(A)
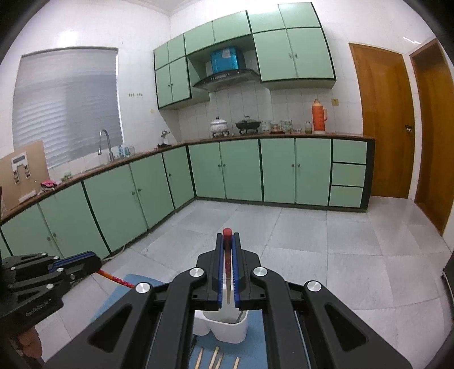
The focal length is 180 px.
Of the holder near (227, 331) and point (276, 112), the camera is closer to the holder near (227, 331).
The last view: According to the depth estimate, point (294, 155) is 1.58 m from the camera.
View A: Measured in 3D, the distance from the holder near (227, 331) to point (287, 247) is 1.12 m.
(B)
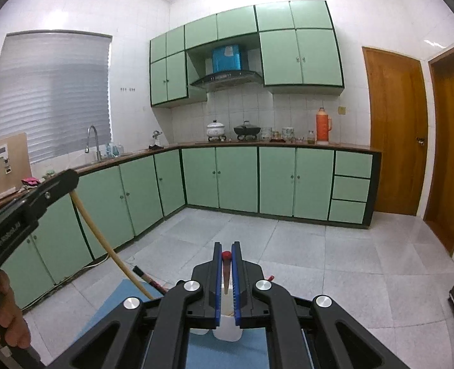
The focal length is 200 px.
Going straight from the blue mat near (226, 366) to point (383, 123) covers 2.50 m.
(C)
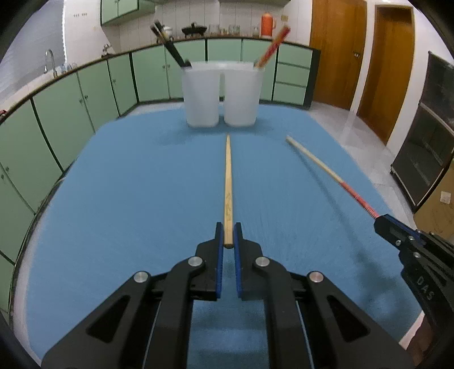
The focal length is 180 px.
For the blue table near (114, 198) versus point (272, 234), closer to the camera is point (272, 234).
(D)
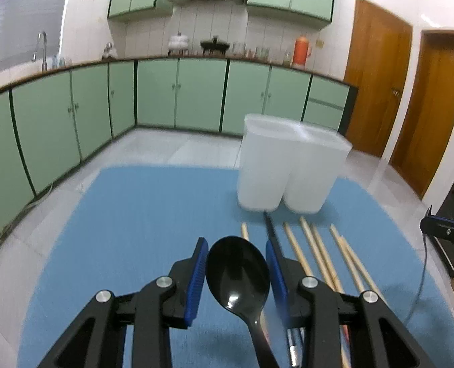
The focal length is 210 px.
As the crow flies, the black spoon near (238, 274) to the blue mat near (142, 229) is 0.19 m.
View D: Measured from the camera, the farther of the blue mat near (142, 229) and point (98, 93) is point (98, 93).
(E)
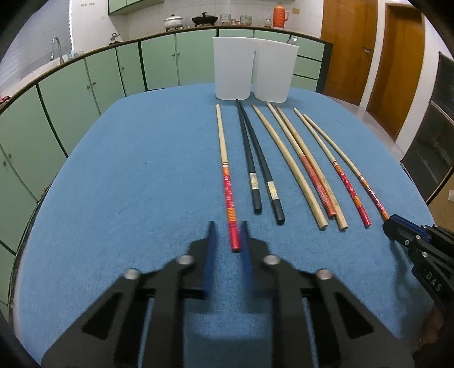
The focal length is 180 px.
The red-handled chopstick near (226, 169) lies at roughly 0.17 m from the camera.
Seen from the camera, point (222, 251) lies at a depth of 0.12 m.
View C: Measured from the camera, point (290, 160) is 0.27 m away.
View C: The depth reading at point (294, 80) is 1.53 m.
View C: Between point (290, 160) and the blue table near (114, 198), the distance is 0.27 m.
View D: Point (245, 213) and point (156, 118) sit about 1.97 m from each other.
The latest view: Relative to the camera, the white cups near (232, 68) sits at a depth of 0.25 m.
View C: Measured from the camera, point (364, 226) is 0.18 m away.
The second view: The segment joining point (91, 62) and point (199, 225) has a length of 2.21 m.
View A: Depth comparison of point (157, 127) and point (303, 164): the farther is point (157, 127).
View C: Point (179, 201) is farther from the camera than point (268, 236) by 0.03 m.
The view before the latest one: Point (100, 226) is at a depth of 0.24 m.
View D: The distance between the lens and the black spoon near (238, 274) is 0.10 m.
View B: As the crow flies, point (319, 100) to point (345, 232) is 1.45 m.
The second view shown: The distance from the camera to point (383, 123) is 1.62 m.
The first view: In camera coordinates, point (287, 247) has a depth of 1.23 m.
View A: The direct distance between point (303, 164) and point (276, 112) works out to 0.85 m.
